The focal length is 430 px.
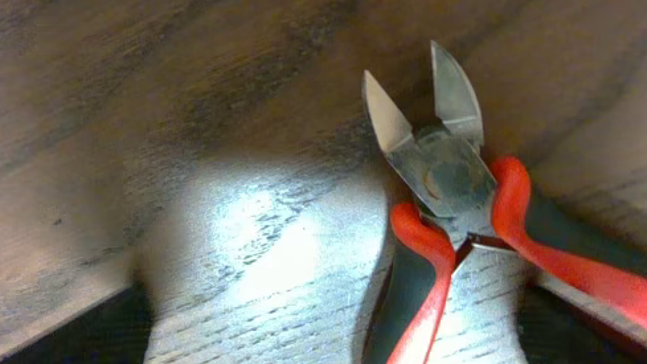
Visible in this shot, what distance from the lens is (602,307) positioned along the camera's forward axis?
9.4cm

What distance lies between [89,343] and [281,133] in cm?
4.9

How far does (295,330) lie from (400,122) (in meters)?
0.06

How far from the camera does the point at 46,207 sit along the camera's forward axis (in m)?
0.09

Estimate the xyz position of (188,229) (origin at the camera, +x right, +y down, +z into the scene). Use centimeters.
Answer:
(-2.8, 1.0, 8.8)

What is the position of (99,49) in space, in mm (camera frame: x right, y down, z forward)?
(-38, -23, 72)

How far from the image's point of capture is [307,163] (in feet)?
0.27

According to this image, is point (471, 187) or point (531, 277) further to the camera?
point (531, 277)

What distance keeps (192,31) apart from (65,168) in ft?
0.12

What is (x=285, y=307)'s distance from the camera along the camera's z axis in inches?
3.83

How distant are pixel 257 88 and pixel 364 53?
0.02 metres

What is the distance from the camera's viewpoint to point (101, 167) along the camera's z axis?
8.3 cm

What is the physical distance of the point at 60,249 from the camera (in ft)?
0.30

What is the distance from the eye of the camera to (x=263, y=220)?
87mm

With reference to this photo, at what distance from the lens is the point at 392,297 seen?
0.09 m

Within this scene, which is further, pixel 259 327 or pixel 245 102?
pixel 259 327

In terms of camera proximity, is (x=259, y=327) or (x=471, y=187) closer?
(x=471, y=187)

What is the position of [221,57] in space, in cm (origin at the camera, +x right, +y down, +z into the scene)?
(-1.7, -2.1, 7.3)

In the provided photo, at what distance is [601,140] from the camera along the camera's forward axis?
0.08 meters

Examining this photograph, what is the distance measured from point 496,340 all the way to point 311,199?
0.186 feet

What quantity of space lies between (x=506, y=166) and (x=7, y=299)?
110mm
